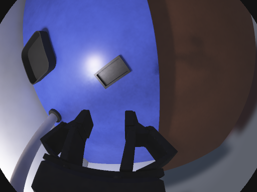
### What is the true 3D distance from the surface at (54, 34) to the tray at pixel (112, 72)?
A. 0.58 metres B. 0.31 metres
B

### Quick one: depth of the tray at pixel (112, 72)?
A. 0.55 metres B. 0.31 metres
B

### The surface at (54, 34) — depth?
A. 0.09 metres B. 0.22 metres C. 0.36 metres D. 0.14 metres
B

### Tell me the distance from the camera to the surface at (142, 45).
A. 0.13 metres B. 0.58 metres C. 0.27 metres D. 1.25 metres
C

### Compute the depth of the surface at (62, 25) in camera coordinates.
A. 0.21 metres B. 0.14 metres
A

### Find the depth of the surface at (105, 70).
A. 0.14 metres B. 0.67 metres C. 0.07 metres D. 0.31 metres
D

